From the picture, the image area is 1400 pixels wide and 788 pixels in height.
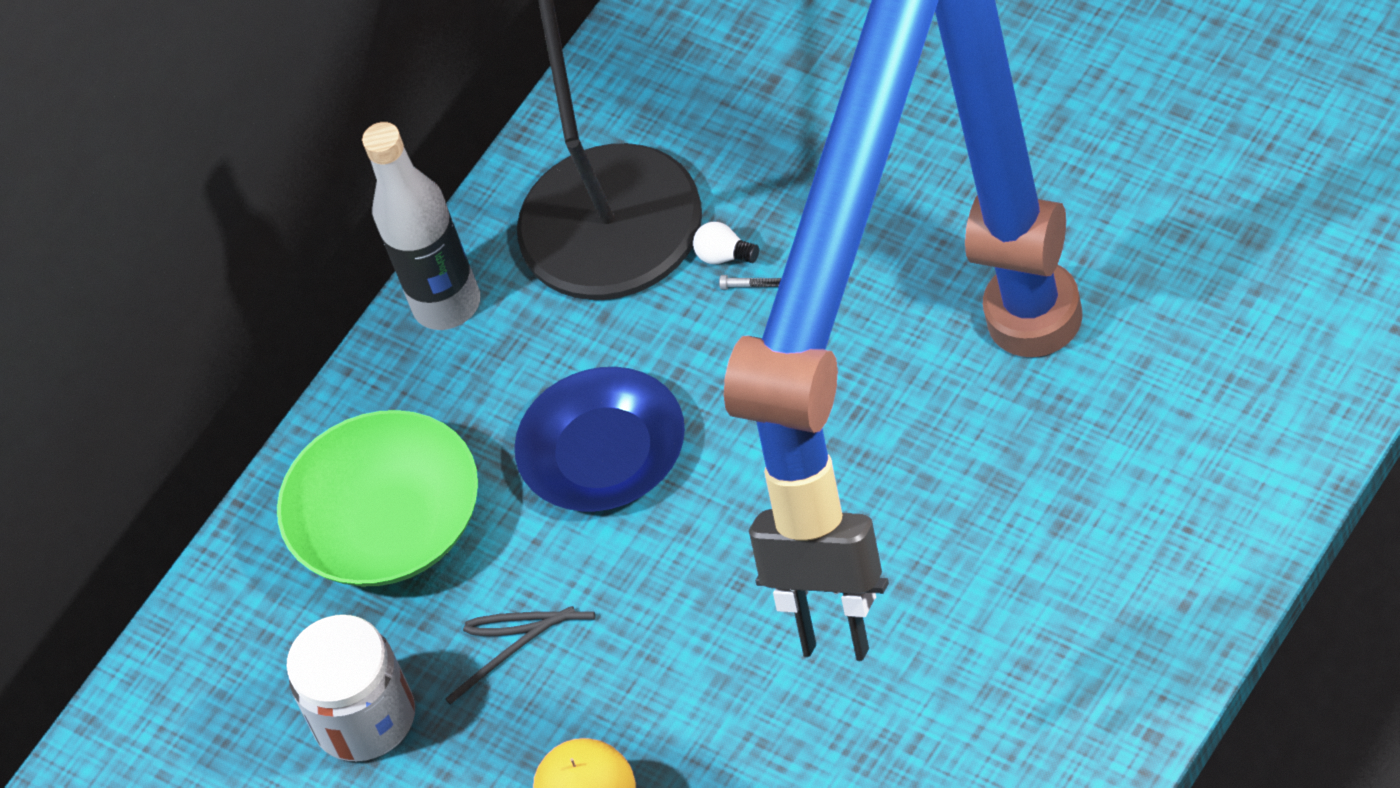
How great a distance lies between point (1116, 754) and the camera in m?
3.659

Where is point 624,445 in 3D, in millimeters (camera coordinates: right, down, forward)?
(-62, 42, 3906)

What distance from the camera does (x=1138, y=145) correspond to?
398.6 centimetres

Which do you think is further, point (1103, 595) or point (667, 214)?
point (667, 214)

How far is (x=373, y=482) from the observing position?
3932mm

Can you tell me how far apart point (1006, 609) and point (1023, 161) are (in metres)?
0.355

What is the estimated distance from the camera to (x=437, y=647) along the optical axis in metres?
3.833

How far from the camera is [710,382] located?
12.895 ft

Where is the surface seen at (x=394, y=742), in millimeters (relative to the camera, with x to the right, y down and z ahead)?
(-243, 278, 3775)

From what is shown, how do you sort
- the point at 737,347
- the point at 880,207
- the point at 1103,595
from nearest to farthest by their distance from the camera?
the point at 737,347
the point at 1103,595
the point at 880,207

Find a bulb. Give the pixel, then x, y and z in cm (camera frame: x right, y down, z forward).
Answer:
(722, 245), at (1.9, -12.4, 397.2)

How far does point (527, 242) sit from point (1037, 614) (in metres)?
0.585

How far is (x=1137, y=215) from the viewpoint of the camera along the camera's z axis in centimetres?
394.5

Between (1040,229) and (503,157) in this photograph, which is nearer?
(1040,229)

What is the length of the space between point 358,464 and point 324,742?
0.274 metres

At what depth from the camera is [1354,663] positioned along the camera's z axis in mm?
4535

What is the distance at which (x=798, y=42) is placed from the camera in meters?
4.118

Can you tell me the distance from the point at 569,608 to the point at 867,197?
0.551m
